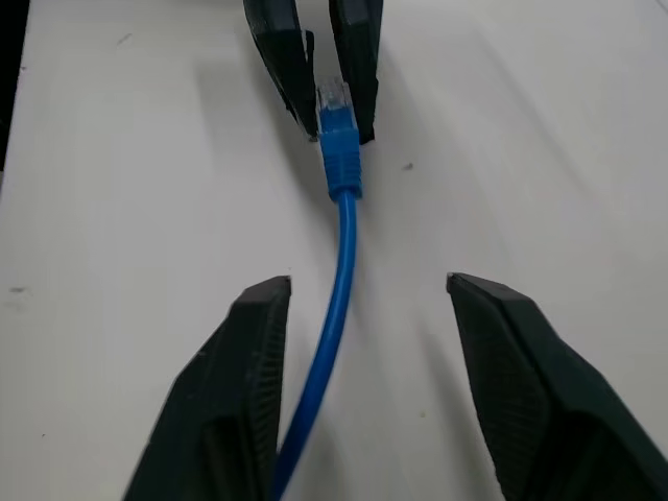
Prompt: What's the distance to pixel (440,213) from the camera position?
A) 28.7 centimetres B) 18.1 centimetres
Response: B

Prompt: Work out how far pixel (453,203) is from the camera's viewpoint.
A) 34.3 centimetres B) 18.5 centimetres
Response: B

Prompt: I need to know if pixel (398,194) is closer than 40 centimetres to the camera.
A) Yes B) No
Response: A

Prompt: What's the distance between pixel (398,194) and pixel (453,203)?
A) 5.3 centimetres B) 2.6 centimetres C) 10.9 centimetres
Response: B

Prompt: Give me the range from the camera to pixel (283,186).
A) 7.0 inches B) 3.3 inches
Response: A

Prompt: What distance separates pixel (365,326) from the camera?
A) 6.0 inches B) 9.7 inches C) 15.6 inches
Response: A

